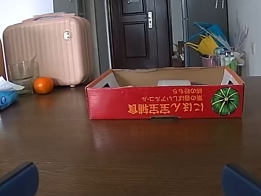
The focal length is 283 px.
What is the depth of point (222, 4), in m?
3.134
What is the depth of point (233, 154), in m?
0.404
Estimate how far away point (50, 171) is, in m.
0.392
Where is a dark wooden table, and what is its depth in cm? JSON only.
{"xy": [149, 165], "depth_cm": 39.5}
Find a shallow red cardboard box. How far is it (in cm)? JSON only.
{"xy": [164, 105], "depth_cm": 56.6}
